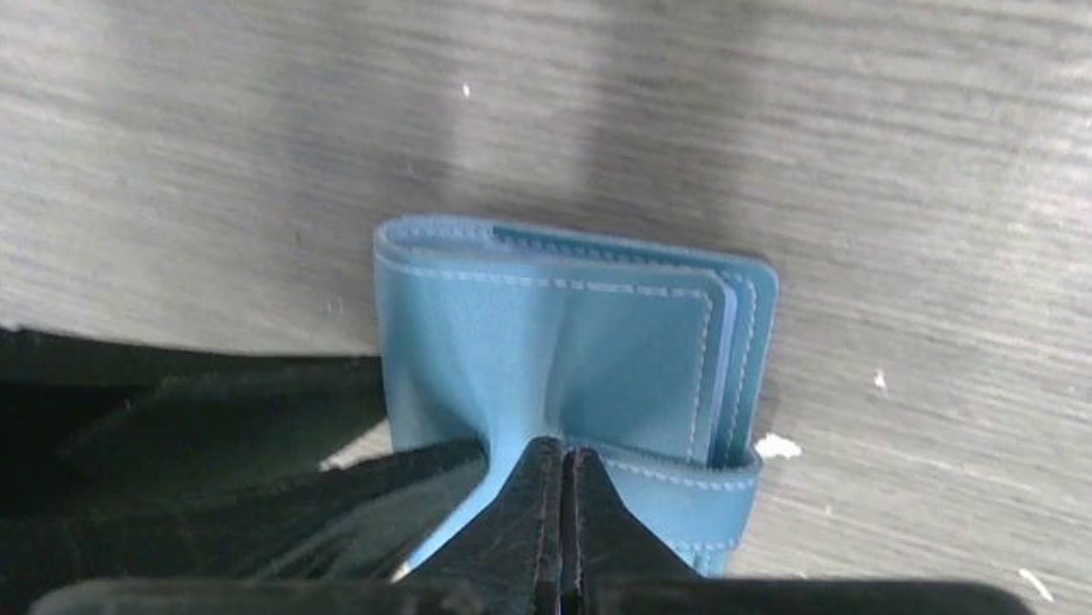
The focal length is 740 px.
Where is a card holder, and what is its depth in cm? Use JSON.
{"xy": [581, 339], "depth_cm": 14.3}
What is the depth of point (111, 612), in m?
0.034
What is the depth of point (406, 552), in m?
0.159
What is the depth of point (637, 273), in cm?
13.6
